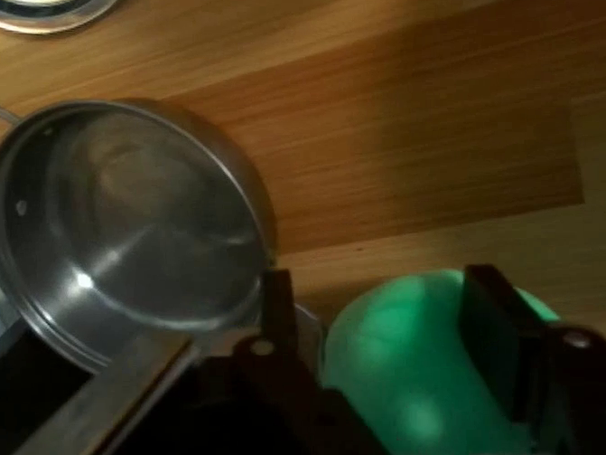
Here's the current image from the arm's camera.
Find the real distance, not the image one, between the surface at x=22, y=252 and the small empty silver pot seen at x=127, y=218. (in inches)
1.6 inches
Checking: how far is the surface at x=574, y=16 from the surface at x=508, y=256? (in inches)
3.2 inches
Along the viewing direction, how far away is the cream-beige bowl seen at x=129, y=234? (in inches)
I can't see the cream-beige bowl here.
